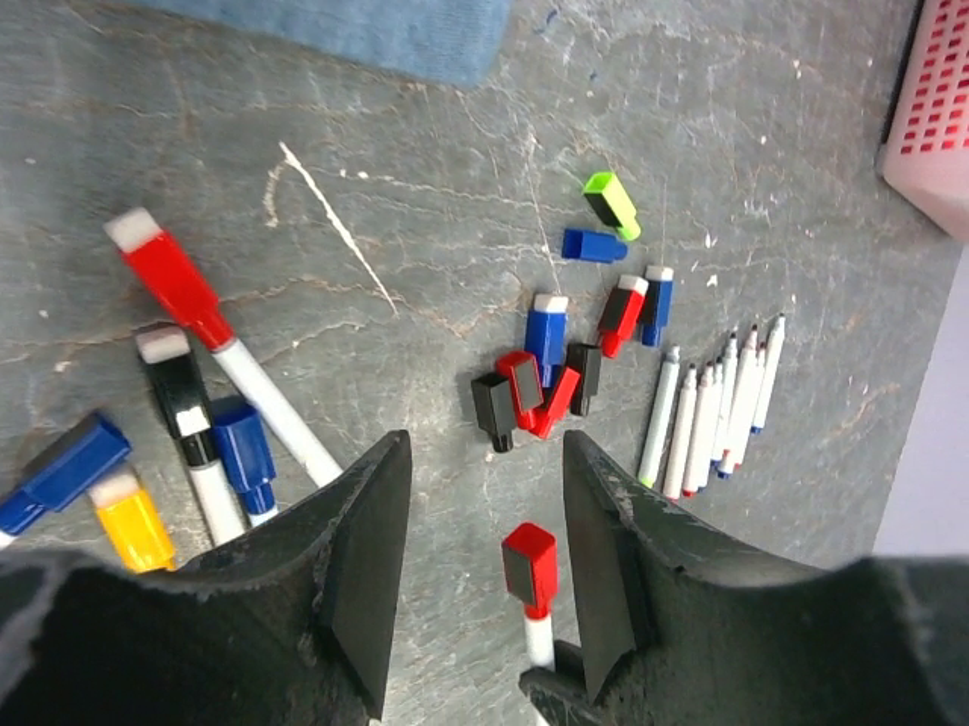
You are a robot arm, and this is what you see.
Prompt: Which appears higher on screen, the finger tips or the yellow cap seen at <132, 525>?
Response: the finger tips

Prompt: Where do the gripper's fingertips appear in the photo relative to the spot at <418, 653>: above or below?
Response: above

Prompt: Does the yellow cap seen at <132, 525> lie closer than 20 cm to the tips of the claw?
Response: yes

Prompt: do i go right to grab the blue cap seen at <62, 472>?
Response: no

